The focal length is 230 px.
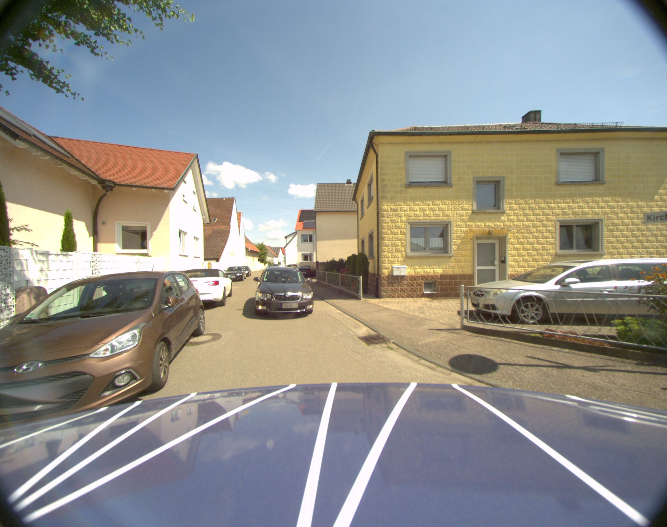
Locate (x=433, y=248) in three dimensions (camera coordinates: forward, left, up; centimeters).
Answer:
(991, -419, 73)

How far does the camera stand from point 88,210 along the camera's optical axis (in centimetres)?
990

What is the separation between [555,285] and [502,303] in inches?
46.2

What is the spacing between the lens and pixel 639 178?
9.51 metres

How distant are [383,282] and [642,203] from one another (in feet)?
36.2

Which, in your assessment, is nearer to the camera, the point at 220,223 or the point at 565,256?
the point at 565,256

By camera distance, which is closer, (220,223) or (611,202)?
(611,202)

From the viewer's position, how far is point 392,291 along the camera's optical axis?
31.5ft

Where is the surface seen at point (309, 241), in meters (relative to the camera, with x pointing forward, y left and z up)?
(35.39, 3.89, 3.70)

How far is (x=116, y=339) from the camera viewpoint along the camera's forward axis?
2.61 metres

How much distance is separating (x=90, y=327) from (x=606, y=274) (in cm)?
957

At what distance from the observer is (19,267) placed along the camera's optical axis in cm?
442

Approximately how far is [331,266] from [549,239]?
1236 centimetres

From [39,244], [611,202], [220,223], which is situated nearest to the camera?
[39,244]

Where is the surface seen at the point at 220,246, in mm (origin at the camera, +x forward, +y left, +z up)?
(24565, 12012, 2021)

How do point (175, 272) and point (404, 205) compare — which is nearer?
point (404, 205)

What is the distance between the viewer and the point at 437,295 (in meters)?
9.57

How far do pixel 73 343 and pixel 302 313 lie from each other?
4642mm

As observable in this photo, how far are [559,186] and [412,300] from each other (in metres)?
7.51

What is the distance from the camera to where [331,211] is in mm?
22139

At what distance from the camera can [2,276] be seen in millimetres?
4027

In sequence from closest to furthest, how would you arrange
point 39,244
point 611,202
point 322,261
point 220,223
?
1. point 39,244
2. point 611,202
3. point 322,261
4. point 220,223

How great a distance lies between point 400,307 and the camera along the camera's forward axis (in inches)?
340
